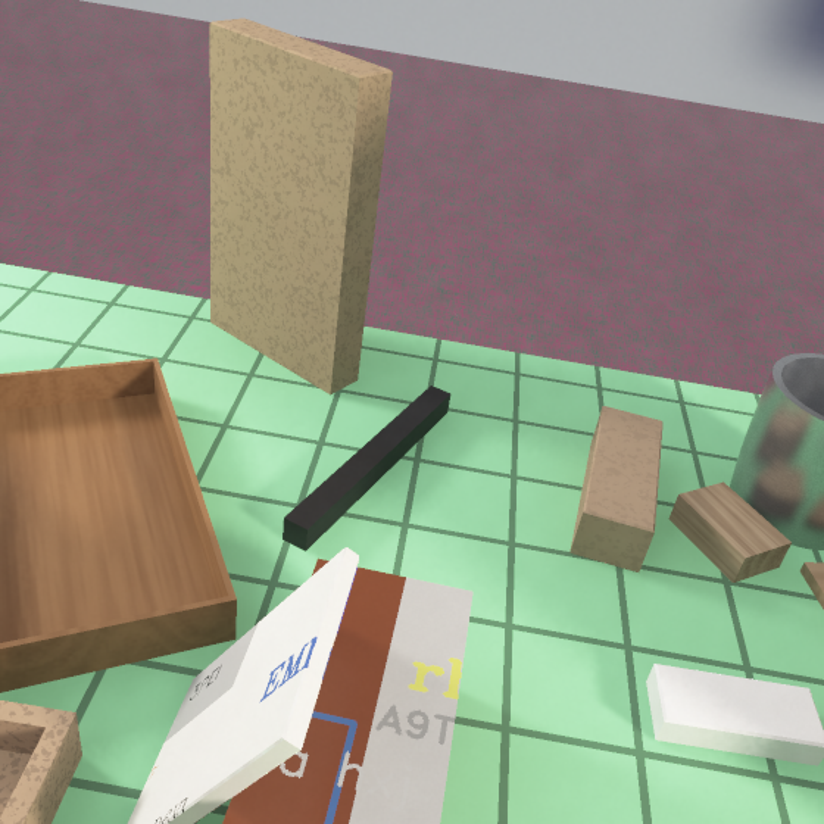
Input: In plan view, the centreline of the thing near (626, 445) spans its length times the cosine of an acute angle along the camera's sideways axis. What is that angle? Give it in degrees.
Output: Around 74 deg.
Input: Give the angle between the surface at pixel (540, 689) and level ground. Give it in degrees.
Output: Around 0 deg.
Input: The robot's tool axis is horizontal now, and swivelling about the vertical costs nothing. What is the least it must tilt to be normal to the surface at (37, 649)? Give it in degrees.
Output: Around 1 deg.
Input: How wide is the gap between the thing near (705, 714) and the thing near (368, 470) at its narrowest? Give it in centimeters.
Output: Around 12.4 centimeters.
